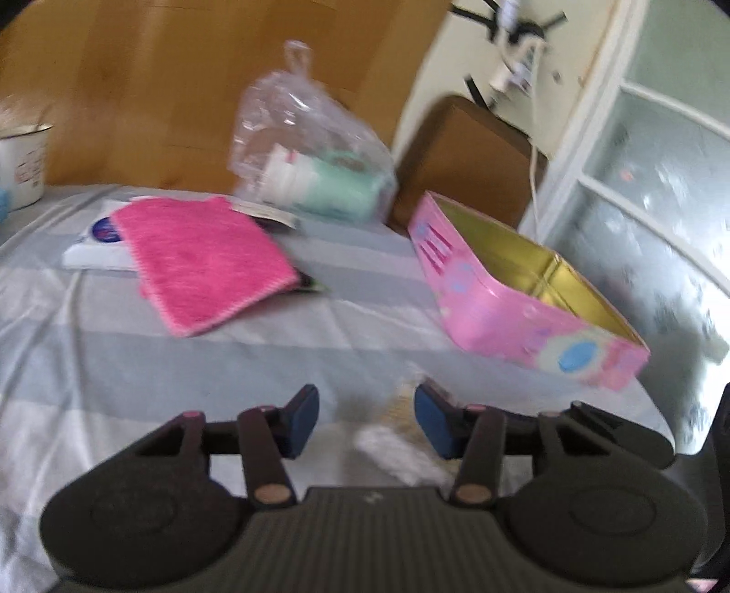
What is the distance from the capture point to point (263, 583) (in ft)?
0.119

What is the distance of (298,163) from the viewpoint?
391 millimetres

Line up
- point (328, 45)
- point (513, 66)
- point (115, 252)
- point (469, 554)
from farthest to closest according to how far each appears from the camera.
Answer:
point (513, 66) → point (328, 45) → point (115, 252) → point (469, 554)

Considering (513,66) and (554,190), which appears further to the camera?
(554,190)

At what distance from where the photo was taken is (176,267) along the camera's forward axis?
0.682 feet

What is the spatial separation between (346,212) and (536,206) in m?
0.477

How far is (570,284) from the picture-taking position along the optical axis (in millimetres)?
533

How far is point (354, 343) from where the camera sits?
245 mm

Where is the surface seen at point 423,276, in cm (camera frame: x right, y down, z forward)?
(5.9, -4.3, 39.6)

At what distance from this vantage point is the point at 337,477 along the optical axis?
0.153 m

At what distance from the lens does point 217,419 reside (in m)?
0.152

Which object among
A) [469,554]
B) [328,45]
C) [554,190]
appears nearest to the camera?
[469,554]

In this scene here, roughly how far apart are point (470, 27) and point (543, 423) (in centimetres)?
62.2

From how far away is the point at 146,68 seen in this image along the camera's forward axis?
0.944 ft

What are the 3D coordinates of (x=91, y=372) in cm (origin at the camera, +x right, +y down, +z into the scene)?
(-15.0, 3.2, 13.3)

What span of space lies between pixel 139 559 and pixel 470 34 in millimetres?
676

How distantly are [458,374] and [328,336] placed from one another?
10.7cm

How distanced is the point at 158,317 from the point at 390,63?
1.578 ft

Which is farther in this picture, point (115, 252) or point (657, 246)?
point (657, 246)

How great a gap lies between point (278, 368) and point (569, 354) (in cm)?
28.4

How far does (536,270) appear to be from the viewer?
58.9cm

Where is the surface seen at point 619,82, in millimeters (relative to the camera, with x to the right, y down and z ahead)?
(554, -517, 476)

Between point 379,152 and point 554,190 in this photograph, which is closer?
point 379,152
